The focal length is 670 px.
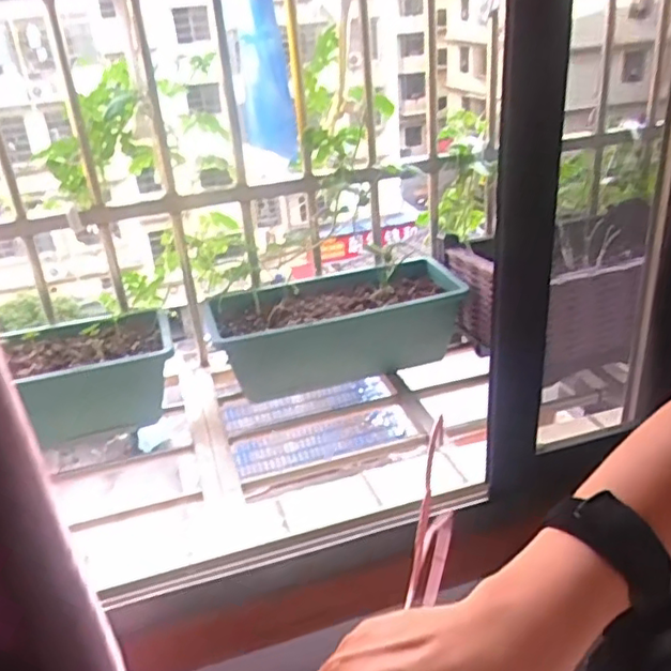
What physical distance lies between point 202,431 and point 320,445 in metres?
0.189

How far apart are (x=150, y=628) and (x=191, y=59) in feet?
2.892

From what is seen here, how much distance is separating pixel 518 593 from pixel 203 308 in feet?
3.211

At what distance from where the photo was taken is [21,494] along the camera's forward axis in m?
0.397

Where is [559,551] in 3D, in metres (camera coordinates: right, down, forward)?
(0.106, 0.103, 0.321)

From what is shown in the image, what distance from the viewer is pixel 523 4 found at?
0.420m

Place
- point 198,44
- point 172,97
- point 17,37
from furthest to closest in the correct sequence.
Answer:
1. point 172,97
2. point 198,44
3. point 17,37

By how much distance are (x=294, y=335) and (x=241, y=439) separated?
18.5cm

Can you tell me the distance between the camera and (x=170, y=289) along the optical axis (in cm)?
121.3

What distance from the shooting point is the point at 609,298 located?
1067 mm

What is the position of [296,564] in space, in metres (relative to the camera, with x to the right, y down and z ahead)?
(-0.037, 0.221, 0.651)

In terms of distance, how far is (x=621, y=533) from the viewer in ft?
1.040

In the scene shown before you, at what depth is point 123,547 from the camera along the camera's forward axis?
2.833 ft

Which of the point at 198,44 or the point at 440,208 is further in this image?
the point at 440,208

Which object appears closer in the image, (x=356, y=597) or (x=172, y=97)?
(x=356, y=597)

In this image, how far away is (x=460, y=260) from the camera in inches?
48.23

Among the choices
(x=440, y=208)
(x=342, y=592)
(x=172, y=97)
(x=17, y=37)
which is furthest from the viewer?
(x=440, y=208)

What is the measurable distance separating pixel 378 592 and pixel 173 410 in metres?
0.593

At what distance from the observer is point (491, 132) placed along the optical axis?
1.333 m

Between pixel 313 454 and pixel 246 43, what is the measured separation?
0.644 metres

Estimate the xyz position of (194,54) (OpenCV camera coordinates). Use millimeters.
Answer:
(-233, -465, 1101)

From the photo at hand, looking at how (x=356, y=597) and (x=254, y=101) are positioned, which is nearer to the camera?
(x=356, y=597)

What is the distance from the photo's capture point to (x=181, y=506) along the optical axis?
0.924 metres
